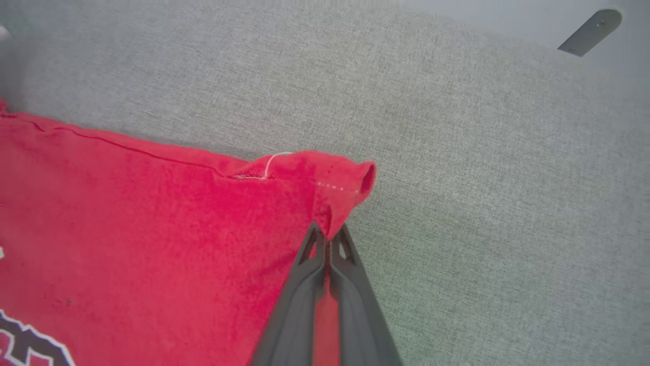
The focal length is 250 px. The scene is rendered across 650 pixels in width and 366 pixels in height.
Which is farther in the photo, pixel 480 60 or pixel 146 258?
pixel 480 60

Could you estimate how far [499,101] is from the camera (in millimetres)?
178

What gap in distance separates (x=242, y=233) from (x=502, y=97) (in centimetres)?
20.1

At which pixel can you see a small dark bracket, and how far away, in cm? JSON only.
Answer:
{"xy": [589, 31], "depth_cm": 34.2}

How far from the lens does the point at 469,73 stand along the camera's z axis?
185mm

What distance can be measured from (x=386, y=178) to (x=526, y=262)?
0.10m

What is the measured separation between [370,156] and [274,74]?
9.1cm

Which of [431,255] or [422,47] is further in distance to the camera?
[422,47]

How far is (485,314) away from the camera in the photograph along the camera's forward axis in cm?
14.2

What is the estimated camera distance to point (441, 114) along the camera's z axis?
173mm

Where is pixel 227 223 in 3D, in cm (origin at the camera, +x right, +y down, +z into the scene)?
(-5.6, 2.4, 14.4)

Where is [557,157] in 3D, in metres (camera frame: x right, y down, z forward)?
(0.159, -0.016, 0.167)

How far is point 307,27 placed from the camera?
196 millimetres

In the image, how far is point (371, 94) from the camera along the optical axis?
0.579 ft

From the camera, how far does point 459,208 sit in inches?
6.12

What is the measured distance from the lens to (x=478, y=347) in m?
0.14

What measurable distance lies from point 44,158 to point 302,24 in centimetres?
20.2
